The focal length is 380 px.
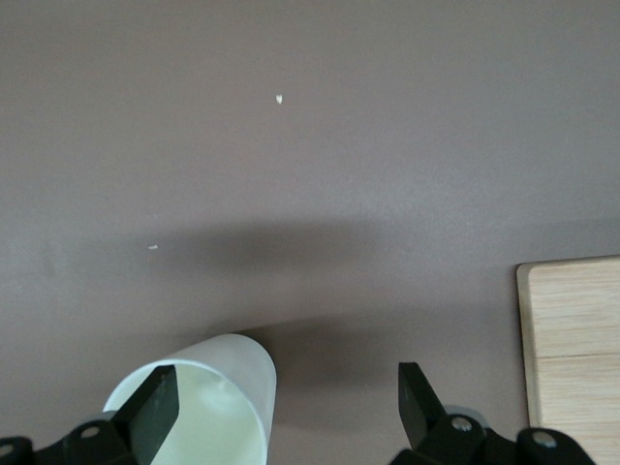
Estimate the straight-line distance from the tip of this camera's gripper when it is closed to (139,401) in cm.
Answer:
6.3

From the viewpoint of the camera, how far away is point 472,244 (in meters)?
0.23

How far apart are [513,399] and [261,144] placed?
8.74 inches

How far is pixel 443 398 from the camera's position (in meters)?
0.23

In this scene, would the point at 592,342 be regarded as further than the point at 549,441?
Yes

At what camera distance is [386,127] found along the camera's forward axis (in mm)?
234

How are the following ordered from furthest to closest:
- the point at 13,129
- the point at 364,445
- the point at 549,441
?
the point at 13,129
the point at 364,445
the point at 549,441

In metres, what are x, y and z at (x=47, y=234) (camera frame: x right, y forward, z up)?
(-0.180, 0.252, -0.001)

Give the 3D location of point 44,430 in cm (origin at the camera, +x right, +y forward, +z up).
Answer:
(-18.1, 25.0, -13.2)

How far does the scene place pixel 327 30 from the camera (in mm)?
237

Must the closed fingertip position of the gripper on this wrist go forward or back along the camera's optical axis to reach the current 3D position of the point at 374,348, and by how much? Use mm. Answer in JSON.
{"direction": "forward", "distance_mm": 69}

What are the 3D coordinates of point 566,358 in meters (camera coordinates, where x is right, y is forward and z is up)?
(0.143, 0.209, -0.070)

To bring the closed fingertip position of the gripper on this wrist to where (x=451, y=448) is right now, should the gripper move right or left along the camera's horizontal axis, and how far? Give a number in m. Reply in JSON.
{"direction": "right", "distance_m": 0.046}

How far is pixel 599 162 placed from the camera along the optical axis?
0.22m

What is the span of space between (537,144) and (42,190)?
323 mm

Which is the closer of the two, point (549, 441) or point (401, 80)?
point (549, 441)

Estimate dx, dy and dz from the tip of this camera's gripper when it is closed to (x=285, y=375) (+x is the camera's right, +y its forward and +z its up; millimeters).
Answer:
(-6, 74, -30)

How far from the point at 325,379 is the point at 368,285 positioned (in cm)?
6.5

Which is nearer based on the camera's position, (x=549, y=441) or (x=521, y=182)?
(x=549, y=441)

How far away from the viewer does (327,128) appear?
23.7cm

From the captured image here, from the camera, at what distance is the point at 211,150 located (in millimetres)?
243

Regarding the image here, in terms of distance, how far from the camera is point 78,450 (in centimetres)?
9.6

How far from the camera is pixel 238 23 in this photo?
0.24m

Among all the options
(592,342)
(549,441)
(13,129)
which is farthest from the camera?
(13,129)

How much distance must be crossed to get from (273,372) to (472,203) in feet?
0.52

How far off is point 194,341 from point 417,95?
21.1 cm

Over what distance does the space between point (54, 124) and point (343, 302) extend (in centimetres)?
22.8
